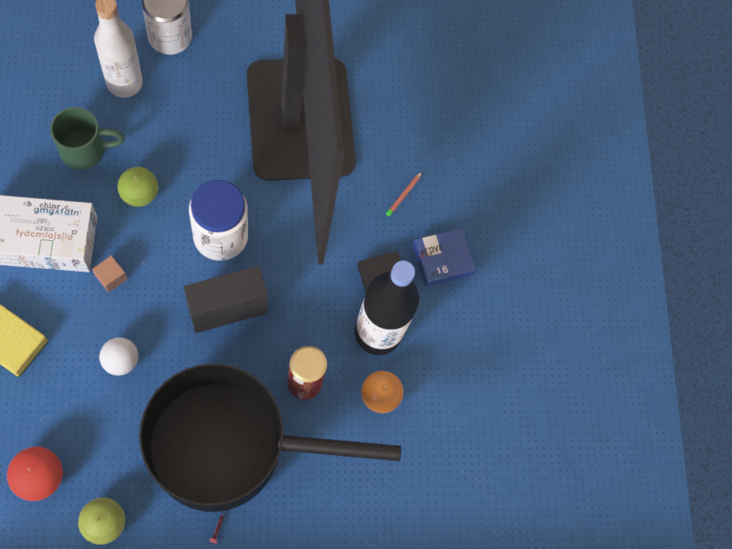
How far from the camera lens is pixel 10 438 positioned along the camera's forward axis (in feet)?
5.123

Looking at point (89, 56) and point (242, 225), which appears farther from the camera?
point (89, 56)

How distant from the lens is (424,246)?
1694 mm

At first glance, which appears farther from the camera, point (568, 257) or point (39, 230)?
point (568, 257)

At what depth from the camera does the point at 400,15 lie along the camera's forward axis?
6.086ft

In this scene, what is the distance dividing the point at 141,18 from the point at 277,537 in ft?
2.946

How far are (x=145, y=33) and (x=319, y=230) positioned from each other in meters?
0.566

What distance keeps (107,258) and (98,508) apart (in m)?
0.381

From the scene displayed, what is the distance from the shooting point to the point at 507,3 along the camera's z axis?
188.5 centimetres

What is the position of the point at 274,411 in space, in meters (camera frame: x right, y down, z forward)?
(-0.134, 0.200, 1.539)

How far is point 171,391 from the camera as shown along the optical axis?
5.092 feet

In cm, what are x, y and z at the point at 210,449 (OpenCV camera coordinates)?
(-23.3, 26.2, 158.1)

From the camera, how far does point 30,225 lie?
160.5 cm

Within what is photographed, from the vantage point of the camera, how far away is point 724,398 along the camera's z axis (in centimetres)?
239.4

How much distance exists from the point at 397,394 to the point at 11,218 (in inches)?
25.41

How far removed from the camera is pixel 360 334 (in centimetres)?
161.4
